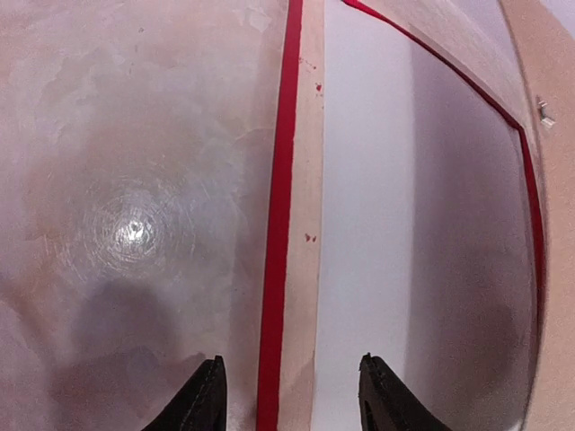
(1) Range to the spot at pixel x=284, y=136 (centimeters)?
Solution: 14.8
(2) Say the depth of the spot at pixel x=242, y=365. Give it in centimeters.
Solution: 12.3
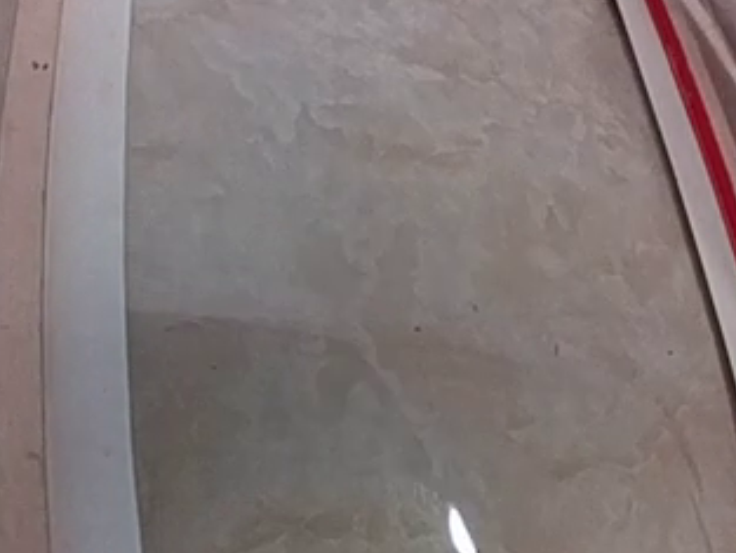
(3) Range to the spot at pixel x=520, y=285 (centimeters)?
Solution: 31.3
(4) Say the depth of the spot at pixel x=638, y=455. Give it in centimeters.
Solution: 30.4
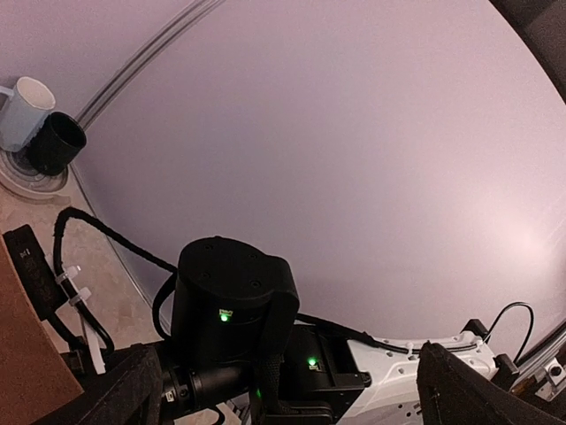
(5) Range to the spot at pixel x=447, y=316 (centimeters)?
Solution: 50.6
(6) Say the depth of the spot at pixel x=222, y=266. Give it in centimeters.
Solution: 16.4
